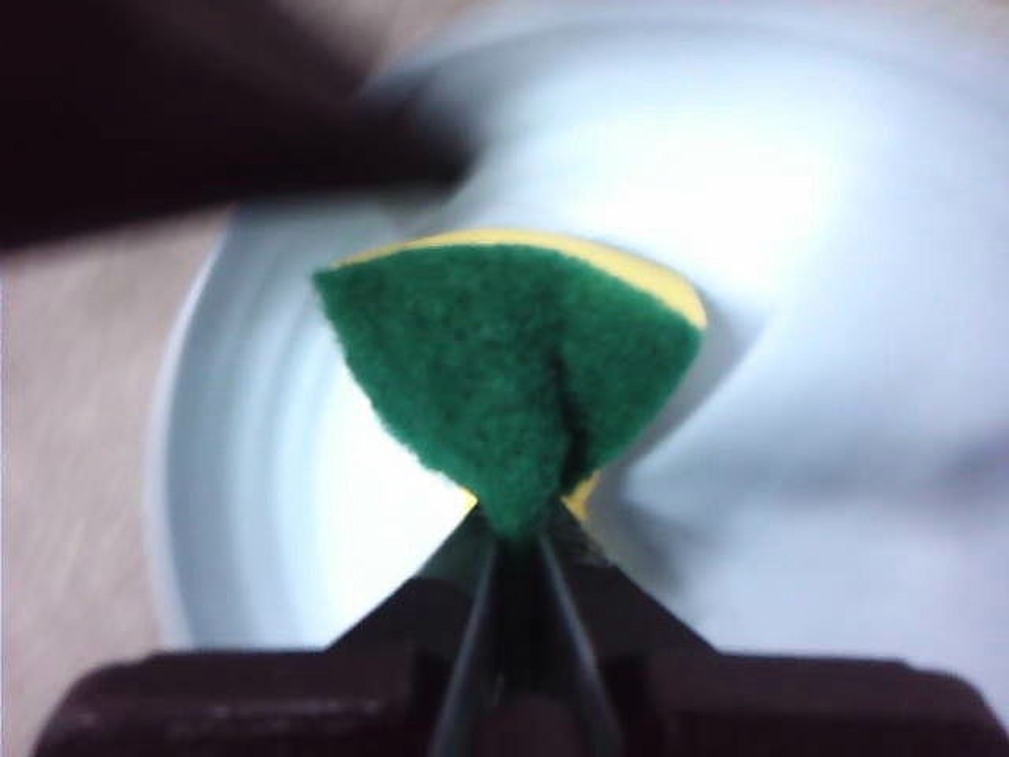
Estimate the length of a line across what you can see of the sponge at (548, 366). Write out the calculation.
Real span ≈ 5.8 cm
Opposite edges: (422, 240), (627, 445)
Span in pixels = √((627 − 422)² + (445 − 240)²) = 290 px
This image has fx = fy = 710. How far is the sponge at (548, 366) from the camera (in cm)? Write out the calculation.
Depth = focal length × real span / span in pixels = 710 × 5.8 / 290 = 14.2 cm
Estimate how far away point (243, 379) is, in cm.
22.7
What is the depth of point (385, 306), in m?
0.139
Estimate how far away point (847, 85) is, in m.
0.190
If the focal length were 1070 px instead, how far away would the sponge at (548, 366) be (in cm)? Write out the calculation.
Depth = focal length × real span / span in pixels = 1070 × 5.8 / 290 = 21.4 cm
